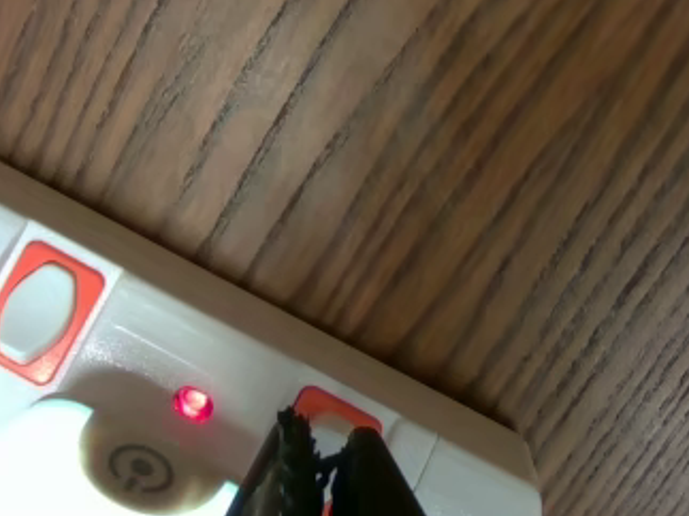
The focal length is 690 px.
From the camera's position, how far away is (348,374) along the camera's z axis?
125 mm

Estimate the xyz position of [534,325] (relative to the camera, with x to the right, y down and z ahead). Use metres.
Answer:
(0.036, 0.013, 0.134)

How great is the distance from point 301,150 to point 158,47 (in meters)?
0.033

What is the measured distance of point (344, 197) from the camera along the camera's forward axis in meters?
0.132

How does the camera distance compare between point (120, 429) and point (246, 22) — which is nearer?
point (120, 429)

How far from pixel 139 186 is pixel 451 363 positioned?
0.231ft

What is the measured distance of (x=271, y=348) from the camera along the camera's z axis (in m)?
0.120

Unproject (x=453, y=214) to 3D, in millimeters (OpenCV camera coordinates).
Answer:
(20, -8, 130)

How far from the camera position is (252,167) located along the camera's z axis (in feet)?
0.433

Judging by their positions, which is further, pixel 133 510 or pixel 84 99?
pixel 84 99

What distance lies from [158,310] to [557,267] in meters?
0.073

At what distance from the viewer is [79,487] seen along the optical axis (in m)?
0.092

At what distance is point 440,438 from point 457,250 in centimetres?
3.4

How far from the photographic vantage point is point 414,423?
12.1 centimetres

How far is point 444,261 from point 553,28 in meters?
0.047

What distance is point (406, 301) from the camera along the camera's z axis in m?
0.136

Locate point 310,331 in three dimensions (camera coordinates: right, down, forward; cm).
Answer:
(-0.6, 1.4, 13.4)

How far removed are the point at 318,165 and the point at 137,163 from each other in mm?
36

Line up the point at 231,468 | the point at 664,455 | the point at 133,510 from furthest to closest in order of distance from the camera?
the point at 664,455
the point at 231,468
the point at 133,510

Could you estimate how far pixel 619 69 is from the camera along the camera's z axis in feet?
0.394

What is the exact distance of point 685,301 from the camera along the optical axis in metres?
0.130

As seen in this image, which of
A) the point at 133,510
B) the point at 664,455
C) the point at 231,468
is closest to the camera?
the point at 133,510

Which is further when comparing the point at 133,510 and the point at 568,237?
the point at 568,237
